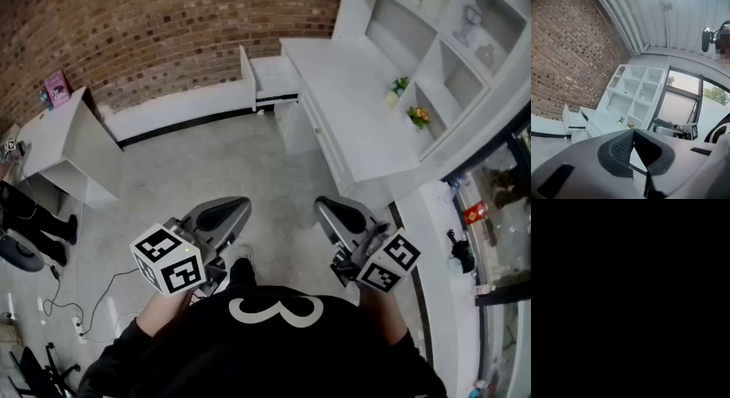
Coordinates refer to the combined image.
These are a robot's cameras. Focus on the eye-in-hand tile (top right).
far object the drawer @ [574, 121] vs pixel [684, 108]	pixel [684, 108]
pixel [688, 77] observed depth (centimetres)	121
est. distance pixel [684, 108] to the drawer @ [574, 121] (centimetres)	205
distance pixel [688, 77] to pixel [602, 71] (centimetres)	202
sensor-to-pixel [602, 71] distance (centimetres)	123
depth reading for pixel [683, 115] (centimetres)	116
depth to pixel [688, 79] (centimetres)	120
